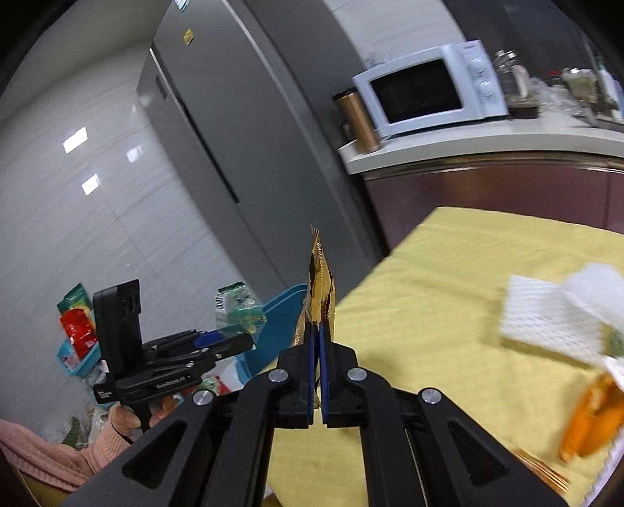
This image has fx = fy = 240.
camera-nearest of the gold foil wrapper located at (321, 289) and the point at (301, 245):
gold foil wrapper located at (321, 289)
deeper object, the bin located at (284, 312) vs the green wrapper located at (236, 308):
bin
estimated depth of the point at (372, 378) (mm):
78
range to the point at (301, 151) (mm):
599
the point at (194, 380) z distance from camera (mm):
173
